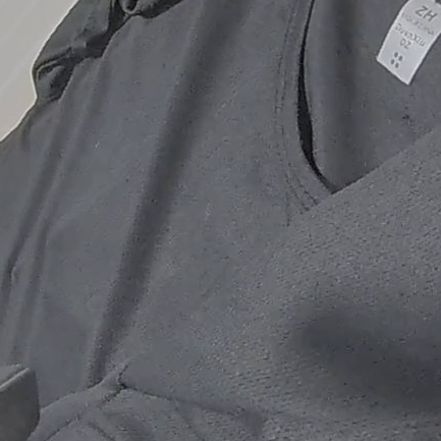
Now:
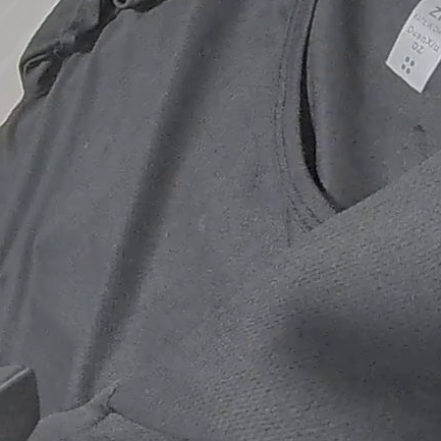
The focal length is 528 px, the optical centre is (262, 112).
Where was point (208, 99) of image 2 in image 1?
[212, 97]
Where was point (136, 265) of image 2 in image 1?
[146, 252]
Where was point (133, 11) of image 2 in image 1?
[142, 18]
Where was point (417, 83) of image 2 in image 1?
[404, 75]
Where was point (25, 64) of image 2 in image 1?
[38, 70]
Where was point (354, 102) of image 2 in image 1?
[347, 94]
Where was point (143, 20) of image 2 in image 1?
[150, 26]
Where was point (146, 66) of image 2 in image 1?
[154, 68]
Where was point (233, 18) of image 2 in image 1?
[236, 22]
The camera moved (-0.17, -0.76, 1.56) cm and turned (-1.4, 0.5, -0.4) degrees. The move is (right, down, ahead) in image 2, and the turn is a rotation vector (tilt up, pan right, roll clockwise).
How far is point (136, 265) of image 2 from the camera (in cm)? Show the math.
In image 1: (146, 252)
Lens distortion: too large to triangulate
Depth by eye ≈ 21.5 cm
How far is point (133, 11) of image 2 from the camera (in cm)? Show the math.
In image 1: (142, 18)
Lens distortion: small
Corrected for the turn = (142, 18) rotated by (1.4, -0.5, 0.4) degrees = (137, 4)
Parallax in y = 4 - 11 = -7 px, too small to triangulate
Depth by eye ≈ 28.5 cm
